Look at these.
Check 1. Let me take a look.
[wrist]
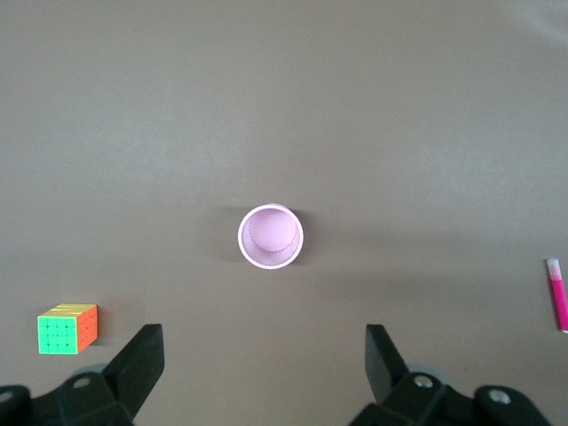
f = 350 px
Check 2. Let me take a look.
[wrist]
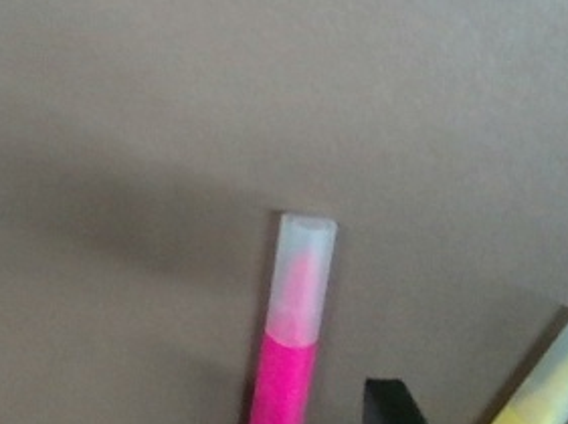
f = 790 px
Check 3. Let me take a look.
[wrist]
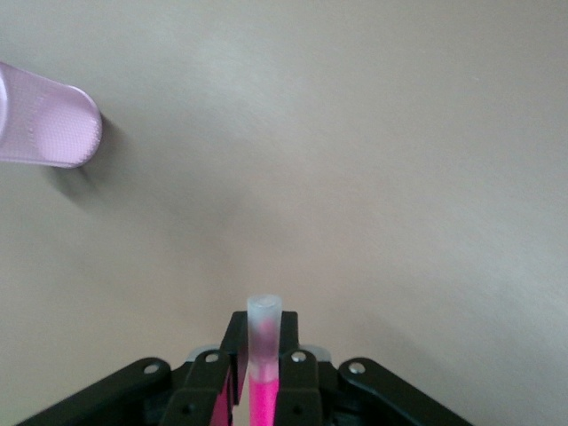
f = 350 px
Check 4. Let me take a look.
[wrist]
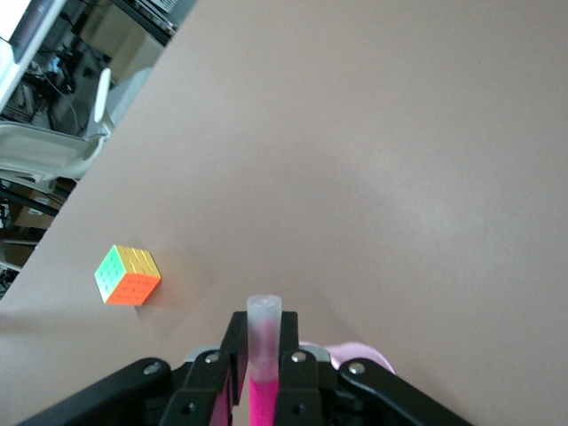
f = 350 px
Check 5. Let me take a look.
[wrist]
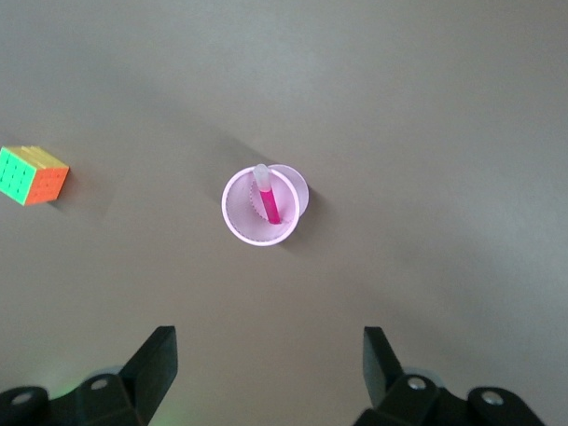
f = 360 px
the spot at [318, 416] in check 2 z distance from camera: 25 cm
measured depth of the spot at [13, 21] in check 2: 20 cm
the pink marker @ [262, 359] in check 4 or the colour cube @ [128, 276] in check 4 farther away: the colour cube
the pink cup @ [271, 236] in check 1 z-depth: 57 cm
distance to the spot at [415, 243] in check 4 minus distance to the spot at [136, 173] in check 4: -31 cm
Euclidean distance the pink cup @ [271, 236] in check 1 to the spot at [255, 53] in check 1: 29 cm
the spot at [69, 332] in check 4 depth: 63 cm
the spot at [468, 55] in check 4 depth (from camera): 33 cm
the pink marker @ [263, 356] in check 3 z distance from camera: 15 cm
